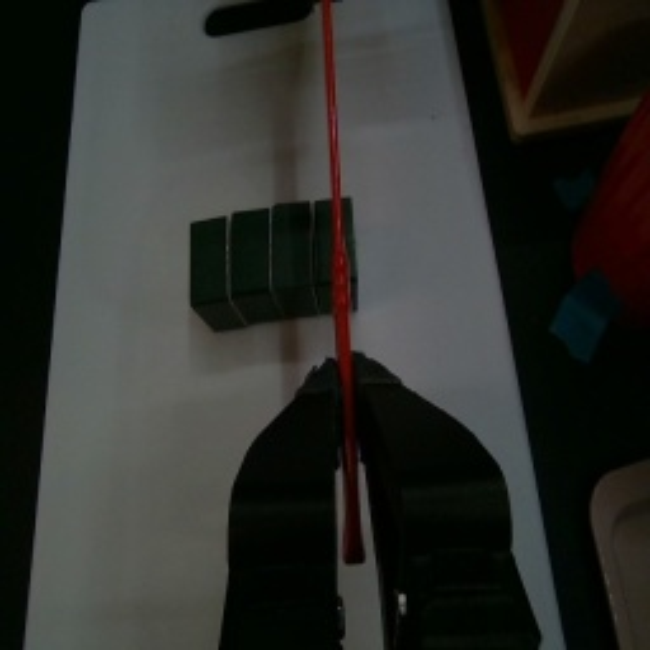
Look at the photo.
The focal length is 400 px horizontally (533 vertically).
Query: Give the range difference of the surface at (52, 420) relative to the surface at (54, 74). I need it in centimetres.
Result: -6cm.
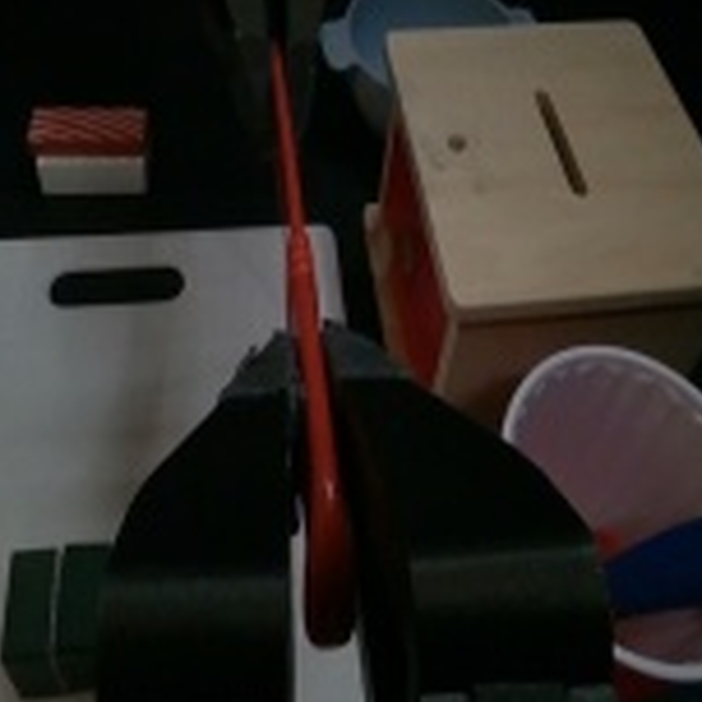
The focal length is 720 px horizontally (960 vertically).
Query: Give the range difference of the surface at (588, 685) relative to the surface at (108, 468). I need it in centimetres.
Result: -29cm.
